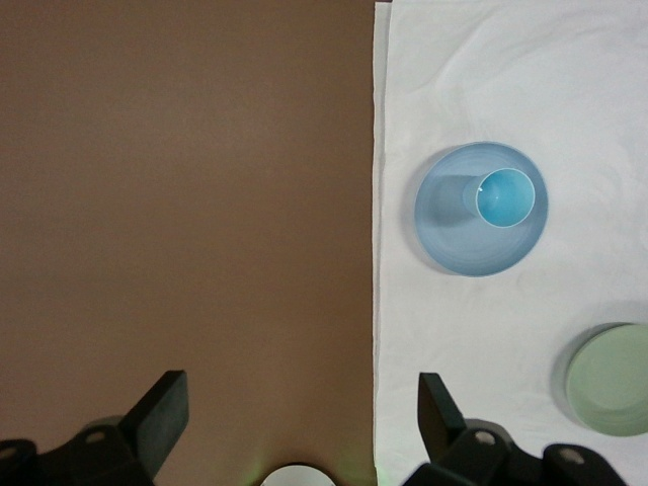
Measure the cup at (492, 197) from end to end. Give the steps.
Actual span ≈ 9.2 cm
Opposite edges: (463, 197), (535, 197)
Span in the image = 535 - 463 = 72 px
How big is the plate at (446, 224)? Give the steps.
Actual span ≈ 19.8 cm
Opposite edges: (413, 209), (547, 209)
Span in the image = 547 - 413 = 134 px
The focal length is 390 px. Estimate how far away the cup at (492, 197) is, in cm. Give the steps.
Depth = focal length * actual span / span in the image = 390 * 9.2 / 72 = 49.8 cm
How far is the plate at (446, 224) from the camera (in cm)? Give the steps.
Depth = focal length * actual span / span in the image = 390 * 19.8 / 134 = 57.6 cm
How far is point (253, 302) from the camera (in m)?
0.625
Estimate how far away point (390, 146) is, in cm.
57.4
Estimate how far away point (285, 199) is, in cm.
59.4
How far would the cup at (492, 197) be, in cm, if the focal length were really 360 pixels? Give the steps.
Depth = focal length * actual span / span in the image = 360 * 9.2 / 72 = 46.0 cm
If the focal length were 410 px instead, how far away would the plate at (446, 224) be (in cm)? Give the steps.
Depth = focal length * actual span / span in the image = 410 * 19.8 / 134 = 60.6 cm
